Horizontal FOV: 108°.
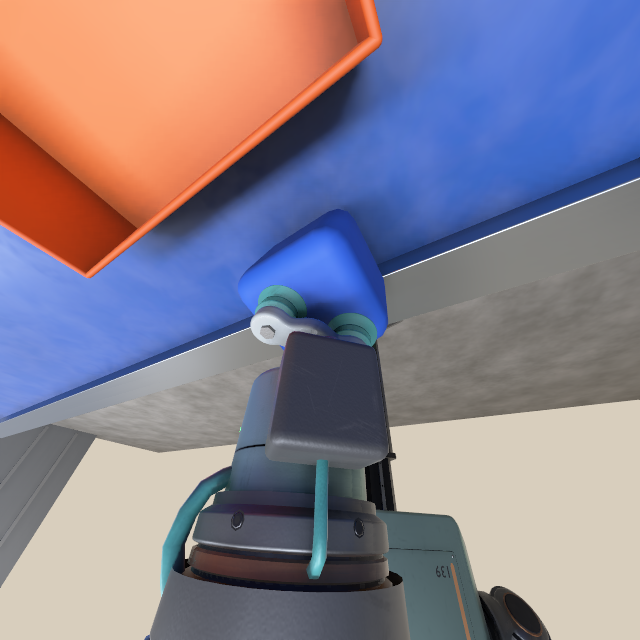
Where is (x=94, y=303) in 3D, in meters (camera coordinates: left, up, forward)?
(0.285, 0.021, 0.291)

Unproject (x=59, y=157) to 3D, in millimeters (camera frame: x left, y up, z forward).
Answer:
(189, 118, 167)

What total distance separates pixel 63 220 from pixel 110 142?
0.064 m

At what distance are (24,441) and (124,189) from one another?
253.09 inches

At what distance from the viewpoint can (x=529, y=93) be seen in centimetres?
13.4

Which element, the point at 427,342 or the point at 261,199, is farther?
the point at 427,342

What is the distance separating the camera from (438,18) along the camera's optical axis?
11.6cm

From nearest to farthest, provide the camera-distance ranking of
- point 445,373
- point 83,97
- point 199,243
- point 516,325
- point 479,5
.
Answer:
point 479,5, point 83,97, point 199,243, point 516,325, point 445,373

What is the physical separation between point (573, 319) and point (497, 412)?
172.5cm

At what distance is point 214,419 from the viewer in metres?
3.509

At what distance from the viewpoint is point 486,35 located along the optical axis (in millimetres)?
119

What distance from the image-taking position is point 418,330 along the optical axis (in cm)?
169.4

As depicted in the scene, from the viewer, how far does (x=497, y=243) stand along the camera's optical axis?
0.601 feet

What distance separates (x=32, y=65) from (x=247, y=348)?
0.269 m

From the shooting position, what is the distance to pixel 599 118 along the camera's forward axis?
14.1cm

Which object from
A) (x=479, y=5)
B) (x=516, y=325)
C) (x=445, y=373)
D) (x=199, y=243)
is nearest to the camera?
(x=479, y=5)

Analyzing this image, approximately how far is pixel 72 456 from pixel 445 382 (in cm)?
646.7

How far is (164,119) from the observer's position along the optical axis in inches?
5.83

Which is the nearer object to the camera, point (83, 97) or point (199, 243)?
point (83, 97)

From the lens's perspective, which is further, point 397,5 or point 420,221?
point 420,221

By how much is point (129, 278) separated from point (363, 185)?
0.265 meters

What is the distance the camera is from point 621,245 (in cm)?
17.9

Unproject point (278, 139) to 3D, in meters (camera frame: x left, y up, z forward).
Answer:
(0.028, 0.122, 0.156)
